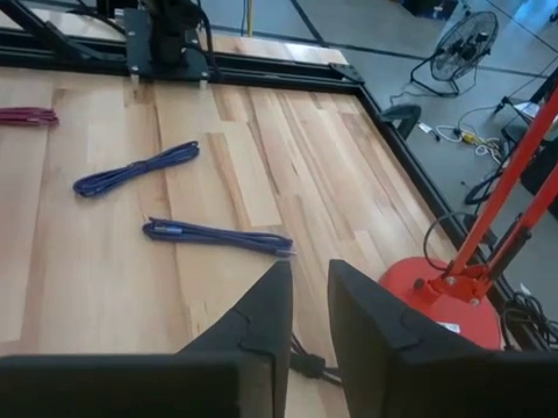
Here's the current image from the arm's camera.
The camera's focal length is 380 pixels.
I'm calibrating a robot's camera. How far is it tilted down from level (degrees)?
roughly 46°
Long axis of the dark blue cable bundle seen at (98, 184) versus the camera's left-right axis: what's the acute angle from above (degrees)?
roughly 45°
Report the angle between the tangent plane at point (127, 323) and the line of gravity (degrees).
roughly 90°
